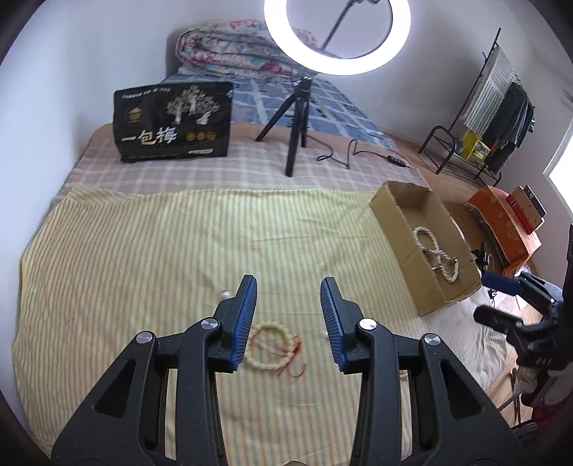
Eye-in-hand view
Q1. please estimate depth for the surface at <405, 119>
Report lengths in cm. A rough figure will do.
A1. 173 cm

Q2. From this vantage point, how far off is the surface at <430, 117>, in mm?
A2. 1697 mm

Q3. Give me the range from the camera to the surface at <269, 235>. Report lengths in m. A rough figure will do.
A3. 0.32 m

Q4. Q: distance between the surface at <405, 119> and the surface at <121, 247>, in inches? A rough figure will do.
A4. 90 in

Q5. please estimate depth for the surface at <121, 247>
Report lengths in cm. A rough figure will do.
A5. 24 cm

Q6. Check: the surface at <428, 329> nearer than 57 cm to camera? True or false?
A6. true

